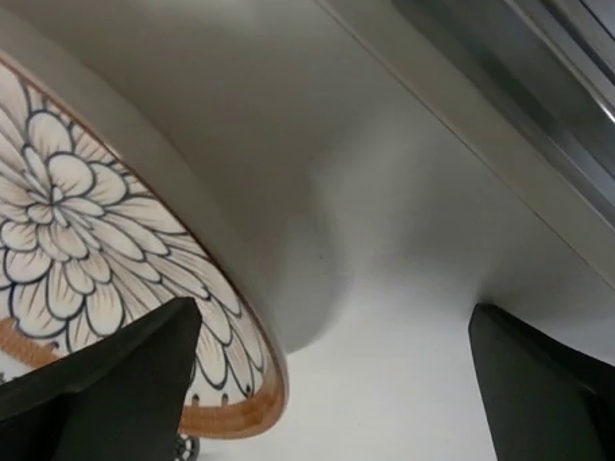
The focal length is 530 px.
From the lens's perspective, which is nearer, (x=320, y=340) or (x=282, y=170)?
(x=282, y=170)

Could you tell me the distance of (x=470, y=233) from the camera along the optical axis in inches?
4.74

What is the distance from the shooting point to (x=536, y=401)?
99 millimetres

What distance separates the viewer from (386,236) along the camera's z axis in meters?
0.13

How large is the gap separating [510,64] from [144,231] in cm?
12.8

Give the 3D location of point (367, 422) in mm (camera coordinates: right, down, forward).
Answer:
(26, 82, 223)

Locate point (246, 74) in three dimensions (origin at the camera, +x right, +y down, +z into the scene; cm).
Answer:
(-1.3, -3.3, 11.4)

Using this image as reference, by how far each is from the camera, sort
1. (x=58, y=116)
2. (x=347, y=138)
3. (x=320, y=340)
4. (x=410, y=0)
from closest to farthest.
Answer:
(x=410, y=0) → (x=347, y=138) → (x=58, y=116) → (x=320, y=340)

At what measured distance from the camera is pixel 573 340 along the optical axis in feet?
0.43

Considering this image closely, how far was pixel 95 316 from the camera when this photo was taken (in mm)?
239

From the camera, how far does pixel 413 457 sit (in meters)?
0.23

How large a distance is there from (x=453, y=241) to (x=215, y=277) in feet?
0.28

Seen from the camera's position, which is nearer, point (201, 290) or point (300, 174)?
point (300, 174)

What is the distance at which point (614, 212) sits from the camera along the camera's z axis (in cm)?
10.4

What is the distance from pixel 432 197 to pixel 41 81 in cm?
9.0

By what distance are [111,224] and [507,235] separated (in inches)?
5.20

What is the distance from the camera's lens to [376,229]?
13.3 centimetres

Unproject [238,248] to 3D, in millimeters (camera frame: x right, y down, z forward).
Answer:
(-19, 5, 148)

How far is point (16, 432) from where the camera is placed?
70 mm

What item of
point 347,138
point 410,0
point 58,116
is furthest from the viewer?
point 58,116

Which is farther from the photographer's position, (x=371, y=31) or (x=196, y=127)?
(x=196, y=127)

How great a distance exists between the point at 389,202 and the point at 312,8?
47 millimetres

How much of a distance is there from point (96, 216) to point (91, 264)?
0.04 meters
